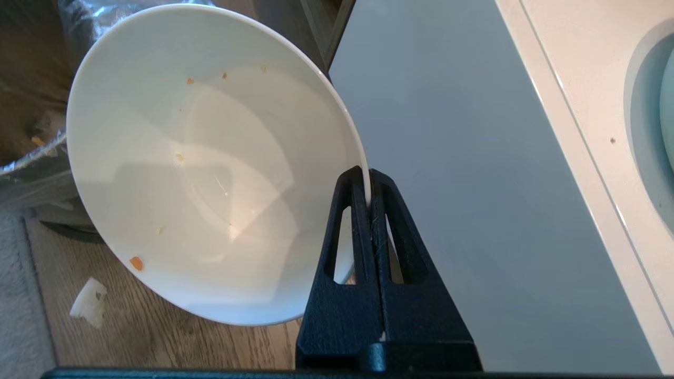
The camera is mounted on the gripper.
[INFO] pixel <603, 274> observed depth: 204 millimetres
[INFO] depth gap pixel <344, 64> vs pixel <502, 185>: 202 millimetres
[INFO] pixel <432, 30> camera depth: 276 millimetres
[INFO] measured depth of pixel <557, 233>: 224 millimetres
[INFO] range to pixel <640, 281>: 204 millimetres
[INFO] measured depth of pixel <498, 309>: 305 millimetres
